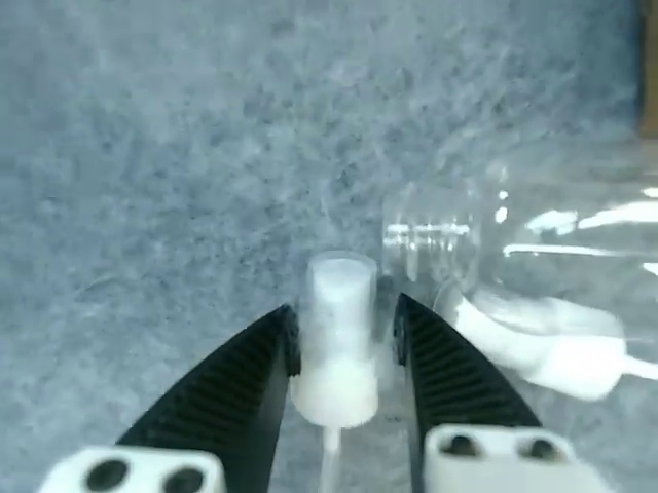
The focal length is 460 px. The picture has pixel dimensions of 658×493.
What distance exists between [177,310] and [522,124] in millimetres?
102

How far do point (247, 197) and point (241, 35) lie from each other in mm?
38

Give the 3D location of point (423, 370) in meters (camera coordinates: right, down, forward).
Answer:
(0.020, 0.026, 0.097)

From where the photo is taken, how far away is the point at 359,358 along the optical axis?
0.393 feet

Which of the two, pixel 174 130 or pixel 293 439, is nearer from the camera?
pixel 174 130

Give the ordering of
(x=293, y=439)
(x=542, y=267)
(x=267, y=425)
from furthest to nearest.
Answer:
(x=293, y=439)
(x=542, y=267)
(x=267, y=425)

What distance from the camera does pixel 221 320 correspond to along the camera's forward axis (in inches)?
5.18

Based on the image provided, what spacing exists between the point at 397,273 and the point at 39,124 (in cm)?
9.8

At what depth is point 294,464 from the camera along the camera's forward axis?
0.15 meters

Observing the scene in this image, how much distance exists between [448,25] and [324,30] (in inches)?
1.08

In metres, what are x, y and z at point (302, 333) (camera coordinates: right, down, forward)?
(-0.006, 0.023, 0.122)

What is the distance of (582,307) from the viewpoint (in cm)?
11.7

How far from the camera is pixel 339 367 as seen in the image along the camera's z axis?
0.12 m

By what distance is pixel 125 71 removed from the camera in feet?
0.36

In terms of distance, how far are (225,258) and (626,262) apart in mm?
104

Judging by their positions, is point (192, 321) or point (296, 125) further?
point (192, 321)

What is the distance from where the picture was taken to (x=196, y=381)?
0.10 m

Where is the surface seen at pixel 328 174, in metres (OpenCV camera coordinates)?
(0.000, -0.018, 0.115)

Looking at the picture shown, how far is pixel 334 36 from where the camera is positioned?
0.10 meters

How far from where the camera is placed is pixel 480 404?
88 mm

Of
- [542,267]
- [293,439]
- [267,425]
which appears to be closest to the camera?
[267,425]

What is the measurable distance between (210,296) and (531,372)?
0.09 m

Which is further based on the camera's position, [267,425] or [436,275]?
[436,275]
